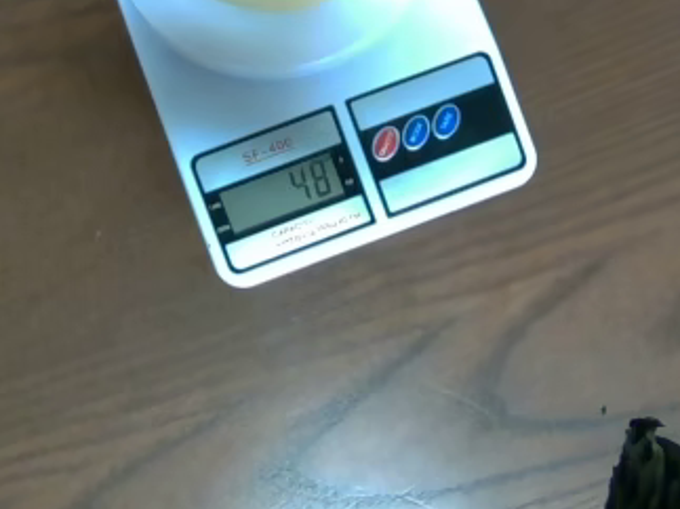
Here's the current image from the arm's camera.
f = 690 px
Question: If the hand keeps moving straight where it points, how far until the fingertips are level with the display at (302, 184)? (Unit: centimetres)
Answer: 21.1

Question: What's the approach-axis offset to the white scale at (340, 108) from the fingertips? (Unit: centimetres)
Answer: 22.6

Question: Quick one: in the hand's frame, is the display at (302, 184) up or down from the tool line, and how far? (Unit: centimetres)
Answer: down: 4.1

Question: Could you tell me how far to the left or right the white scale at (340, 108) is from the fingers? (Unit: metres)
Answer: right: 0.022

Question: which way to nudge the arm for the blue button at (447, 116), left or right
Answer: right

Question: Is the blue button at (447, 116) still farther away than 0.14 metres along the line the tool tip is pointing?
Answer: Yep.

